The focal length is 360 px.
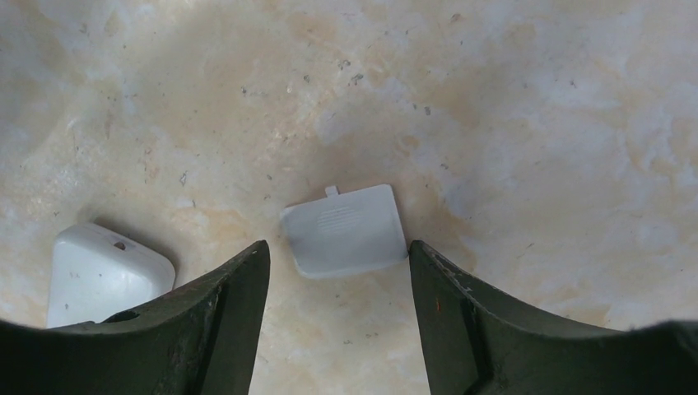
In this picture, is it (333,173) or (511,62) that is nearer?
(511,62)

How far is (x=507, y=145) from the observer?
0.131 m

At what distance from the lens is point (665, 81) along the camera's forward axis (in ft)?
0.384

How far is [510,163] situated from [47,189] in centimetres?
21.0

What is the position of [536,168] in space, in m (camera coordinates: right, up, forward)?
(0.070, 0.012, 0.133)

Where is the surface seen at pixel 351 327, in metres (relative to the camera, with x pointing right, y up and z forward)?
(0.001, -0.061, 0.170)

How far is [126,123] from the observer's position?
15.2 cm

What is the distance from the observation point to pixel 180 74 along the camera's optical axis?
0.461 feet

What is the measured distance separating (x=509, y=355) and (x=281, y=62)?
0.119 m

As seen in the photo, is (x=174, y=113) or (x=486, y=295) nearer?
(x=486, y=295)

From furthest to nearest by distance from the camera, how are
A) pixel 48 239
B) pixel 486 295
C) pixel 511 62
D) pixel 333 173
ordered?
pixel 48 239 → pixel 333 173 → pixel 511 62 → pixel 486 295

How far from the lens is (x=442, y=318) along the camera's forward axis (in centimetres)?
10.0

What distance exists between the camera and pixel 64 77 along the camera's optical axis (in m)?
0.149

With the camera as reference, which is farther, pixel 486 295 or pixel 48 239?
pixel 48 239

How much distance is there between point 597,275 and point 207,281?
14.7 cm

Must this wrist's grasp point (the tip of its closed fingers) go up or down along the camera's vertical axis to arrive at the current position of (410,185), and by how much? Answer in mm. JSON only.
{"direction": "up", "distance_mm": 26}

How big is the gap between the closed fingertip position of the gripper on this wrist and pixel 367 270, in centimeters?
1.8

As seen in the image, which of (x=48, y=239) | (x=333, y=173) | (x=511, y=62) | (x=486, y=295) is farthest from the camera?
(x=48, y=239)

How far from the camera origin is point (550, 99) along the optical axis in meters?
0.124

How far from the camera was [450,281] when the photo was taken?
98mm

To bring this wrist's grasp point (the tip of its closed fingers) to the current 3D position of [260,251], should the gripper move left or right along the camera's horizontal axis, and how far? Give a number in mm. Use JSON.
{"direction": "left", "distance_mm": 29}

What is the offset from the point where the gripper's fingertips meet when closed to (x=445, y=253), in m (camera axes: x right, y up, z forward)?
(0.045, -0.002, 0.001)

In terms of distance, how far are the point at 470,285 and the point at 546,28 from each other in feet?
0.292

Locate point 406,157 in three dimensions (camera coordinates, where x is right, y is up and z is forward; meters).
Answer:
(0.022, 0.016, 0.139)

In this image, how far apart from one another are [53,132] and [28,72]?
0.083ft

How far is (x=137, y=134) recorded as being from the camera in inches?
6.01

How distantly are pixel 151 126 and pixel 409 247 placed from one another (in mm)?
121
